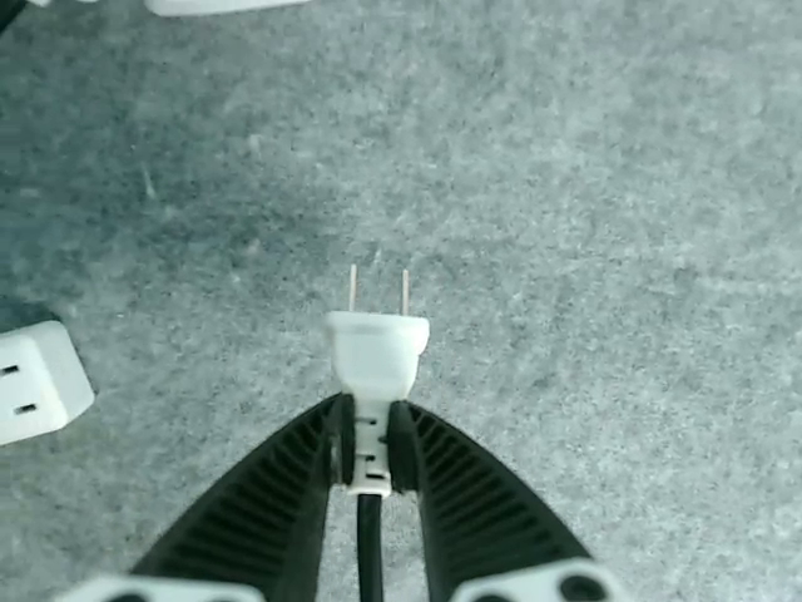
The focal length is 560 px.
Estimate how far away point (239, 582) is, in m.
0.078
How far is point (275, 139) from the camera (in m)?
0.173
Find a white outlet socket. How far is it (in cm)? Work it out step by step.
Position in the image: (36, 383)
Edge pixels: (23, 328), (51, 432)
Apparent size = sqrt((51 - 23)^2 + (432 - 328)^2) = 108 px
Actual size: about 3.1 cm
Depth = focal length * actual size / apparent size = 560 * 3.1 / 108 = 16.1 cm
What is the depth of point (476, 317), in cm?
18.5
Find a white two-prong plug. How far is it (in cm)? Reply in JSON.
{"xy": [377, 350], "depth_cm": 12.9}
